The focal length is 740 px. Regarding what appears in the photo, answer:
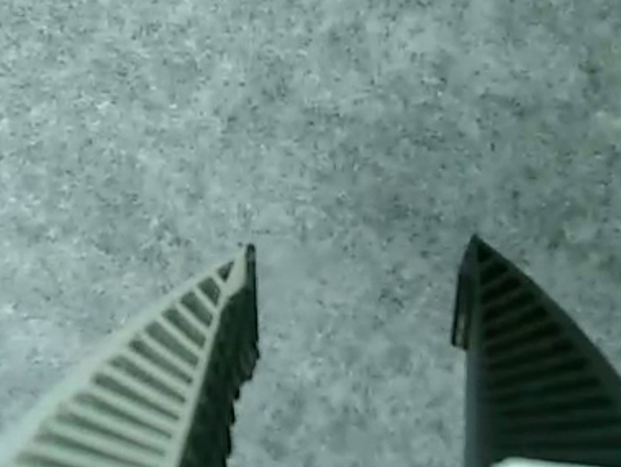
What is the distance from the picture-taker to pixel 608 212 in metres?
0.185

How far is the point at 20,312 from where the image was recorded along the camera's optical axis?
181 mm

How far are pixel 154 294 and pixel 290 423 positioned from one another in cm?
4.7

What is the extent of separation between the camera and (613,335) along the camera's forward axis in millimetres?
191

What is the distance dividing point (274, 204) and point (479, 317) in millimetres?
80

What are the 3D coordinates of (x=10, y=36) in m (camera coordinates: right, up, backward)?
(-0.069, 0.045, -0.170)

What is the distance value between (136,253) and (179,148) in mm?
27

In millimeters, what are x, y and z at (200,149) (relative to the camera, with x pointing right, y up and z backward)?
(-26, 20, -175)

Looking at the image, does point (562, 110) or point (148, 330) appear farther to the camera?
point (562, 110)

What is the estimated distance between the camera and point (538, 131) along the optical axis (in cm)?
18.0

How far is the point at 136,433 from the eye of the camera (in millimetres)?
91

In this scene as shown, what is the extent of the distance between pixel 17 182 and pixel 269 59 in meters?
0.066

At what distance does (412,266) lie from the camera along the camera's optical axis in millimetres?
183

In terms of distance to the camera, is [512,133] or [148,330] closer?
[148,330]

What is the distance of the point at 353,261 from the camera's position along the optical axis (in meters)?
0.182

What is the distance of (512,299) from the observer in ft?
0.365

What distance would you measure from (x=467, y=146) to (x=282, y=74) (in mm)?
49

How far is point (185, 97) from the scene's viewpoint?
0.173 m

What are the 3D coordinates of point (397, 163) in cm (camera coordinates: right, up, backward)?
(2.1, 1.7, -17.8)

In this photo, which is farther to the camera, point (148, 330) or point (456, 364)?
point (456, 364)

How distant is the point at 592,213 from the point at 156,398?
0.425 ft
